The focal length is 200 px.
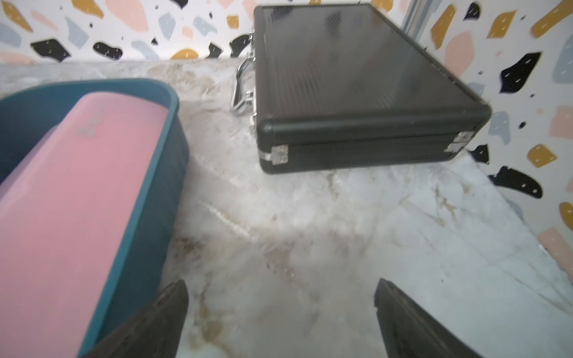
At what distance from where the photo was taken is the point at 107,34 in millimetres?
363

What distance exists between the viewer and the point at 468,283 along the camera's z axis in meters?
0.154

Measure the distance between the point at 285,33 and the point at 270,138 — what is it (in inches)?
6.91

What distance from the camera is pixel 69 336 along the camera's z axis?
0.110 m

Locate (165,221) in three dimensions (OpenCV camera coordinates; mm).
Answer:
(-89, 31, 153)

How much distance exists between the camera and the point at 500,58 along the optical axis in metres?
0.250

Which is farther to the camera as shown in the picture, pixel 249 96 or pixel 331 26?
pixel 331 26

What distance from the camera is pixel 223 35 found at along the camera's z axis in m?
0.372

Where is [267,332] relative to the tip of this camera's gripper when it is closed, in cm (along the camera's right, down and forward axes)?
(-1.0, 4.7, 4.0)

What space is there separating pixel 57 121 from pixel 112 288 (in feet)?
0.677

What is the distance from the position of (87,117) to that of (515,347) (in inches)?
13.64

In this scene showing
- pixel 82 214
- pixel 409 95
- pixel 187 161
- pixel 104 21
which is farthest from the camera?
pixel 104 21

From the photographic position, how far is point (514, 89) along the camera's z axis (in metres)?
0.237

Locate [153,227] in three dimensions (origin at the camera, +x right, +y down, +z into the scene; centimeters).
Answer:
(-8.5, 3.0, 13.3)

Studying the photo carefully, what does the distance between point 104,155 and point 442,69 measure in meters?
0.316

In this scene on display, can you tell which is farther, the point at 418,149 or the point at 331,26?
the point at 331,26

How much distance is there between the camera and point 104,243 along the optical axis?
132 millimetres

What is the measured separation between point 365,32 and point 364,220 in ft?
0.752

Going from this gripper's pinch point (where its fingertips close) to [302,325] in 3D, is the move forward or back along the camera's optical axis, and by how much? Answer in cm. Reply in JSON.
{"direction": "forward", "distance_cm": 4.3}

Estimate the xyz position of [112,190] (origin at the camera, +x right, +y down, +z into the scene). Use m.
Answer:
(-0.121, 0.008, 0.143)

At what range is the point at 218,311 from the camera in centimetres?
14.2

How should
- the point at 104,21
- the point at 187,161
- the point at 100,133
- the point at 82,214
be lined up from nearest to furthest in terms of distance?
the point at 82,214 < the point at 100,133 < the point at 187,161 < the point at 104,21

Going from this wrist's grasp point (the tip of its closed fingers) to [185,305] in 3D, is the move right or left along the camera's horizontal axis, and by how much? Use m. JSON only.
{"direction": "left", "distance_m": 0.047}

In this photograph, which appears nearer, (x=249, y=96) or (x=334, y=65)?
(x=334, y=65)

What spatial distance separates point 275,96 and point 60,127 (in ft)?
0.551

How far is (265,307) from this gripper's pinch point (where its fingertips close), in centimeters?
6.2

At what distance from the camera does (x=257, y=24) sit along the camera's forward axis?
0.280 metres
